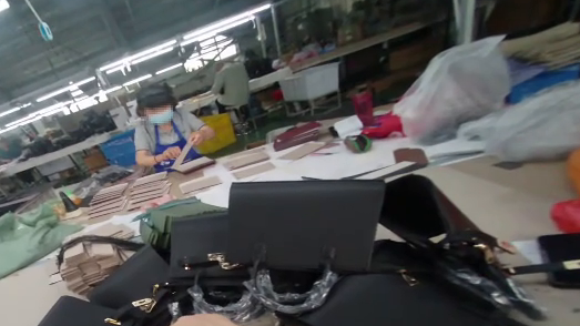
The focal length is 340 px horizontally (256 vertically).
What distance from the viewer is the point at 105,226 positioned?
3.891 ft

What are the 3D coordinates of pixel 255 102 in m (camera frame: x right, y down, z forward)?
(-0.534, -1.124, 5.893)

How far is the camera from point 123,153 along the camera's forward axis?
12.634ft

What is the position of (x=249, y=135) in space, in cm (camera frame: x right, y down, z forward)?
(-57.5, -53.9, 561.1)

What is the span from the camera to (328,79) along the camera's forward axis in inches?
198.68

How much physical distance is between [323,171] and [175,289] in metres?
0.847

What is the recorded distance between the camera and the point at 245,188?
629 mm

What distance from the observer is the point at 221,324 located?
0.288 metres

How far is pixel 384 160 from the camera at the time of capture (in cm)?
140.7

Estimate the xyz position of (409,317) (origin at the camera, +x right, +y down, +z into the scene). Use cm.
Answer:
(18.0, 28.6, 52.7)

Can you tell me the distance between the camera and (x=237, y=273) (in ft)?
2.012

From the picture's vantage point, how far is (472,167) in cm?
121.4

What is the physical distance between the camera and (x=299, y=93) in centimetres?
516.5
